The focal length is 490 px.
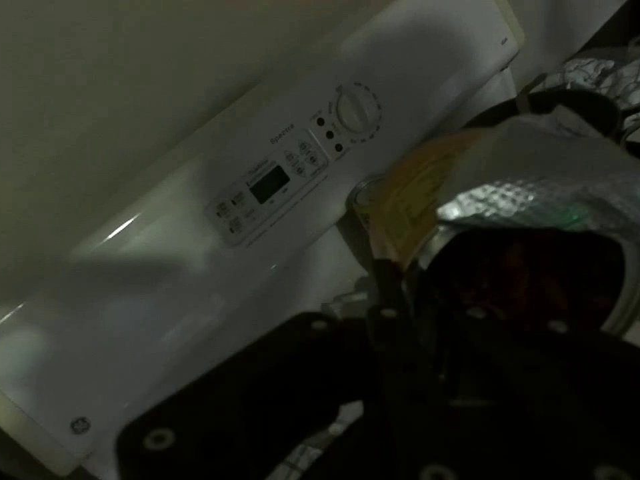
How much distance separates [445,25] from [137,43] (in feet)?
1.26

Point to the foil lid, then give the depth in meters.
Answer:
[557,177], 0.148 meters

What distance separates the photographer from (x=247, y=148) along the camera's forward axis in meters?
0.52

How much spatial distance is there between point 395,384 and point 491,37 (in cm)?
68.1

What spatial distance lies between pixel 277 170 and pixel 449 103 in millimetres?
260

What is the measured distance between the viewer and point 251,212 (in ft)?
1.70

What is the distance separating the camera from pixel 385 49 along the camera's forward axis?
58.3cm

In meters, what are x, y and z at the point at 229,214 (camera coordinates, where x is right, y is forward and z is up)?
(-0.095, 0.507, 0.027)

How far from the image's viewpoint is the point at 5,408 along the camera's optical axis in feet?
1.39

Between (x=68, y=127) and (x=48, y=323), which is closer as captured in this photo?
(x=48, y=323)

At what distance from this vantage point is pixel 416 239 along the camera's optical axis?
0.16 meters

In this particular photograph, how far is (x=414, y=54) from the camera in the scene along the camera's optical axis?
1.978ft

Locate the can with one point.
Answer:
(416, 201)

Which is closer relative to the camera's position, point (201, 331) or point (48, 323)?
point (48, 323)

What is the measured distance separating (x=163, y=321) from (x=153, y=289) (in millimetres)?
34

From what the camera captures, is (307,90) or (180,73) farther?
(180,73)

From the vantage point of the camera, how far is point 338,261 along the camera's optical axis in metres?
0.65

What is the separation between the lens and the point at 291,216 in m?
0.54

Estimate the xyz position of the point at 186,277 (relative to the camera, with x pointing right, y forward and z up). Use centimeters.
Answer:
(-13.5, 49.1, -3.7)
